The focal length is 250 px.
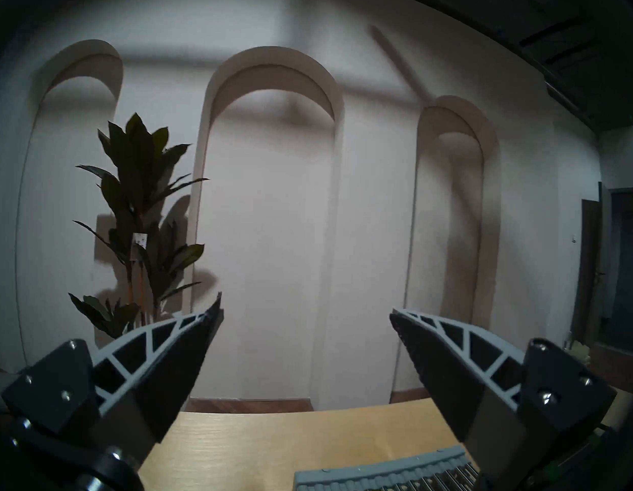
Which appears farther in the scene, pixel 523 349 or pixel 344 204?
pixel 523 349

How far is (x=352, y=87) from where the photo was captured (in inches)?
55.83

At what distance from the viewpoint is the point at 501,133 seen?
67.38 inches

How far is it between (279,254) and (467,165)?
1626 millimetres

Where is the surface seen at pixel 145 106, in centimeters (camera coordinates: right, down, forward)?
(-90.5, -73.6, 114.1)

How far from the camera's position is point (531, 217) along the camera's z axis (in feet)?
5.900

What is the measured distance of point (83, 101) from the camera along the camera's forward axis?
1.192 m

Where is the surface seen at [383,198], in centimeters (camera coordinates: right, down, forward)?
(40.4, -28.7, 148.6)

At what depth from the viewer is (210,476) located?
276 millimetres

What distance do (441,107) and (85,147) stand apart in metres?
2.491

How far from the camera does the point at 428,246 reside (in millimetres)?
1792

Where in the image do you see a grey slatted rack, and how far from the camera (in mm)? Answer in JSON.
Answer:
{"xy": [380, 481], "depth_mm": 221}

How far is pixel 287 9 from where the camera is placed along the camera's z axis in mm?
1302

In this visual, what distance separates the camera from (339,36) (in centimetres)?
138.7

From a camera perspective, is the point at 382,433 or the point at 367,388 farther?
the point at 367,388

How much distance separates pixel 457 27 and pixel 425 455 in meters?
2.648

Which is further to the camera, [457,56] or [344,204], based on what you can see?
[457,56]

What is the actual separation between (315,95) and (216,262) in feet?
4.079
